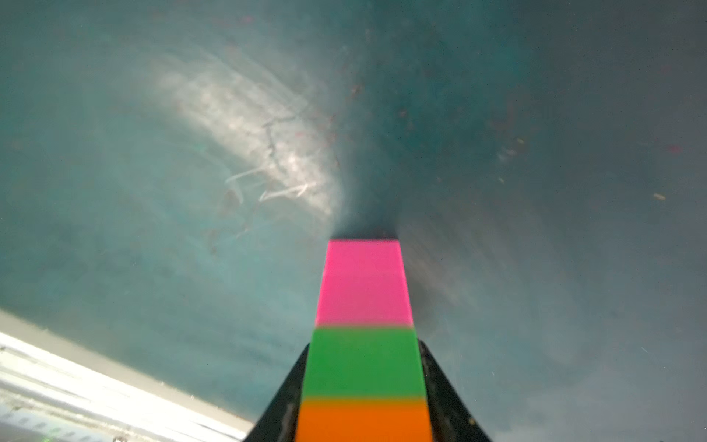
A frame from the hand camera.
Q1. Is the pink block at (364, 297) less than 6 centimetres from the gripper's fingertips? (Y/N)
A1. Y.

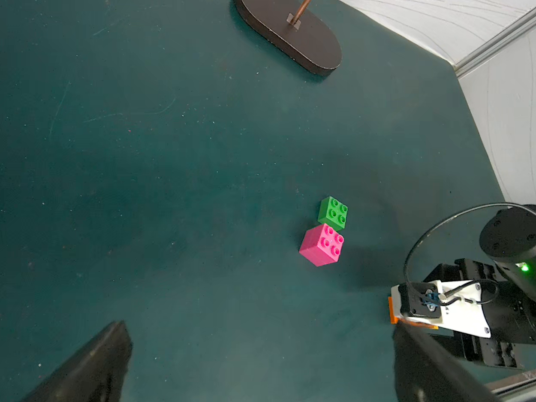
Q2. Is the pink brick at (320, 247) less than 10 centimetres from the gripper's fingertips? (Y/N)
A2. N.

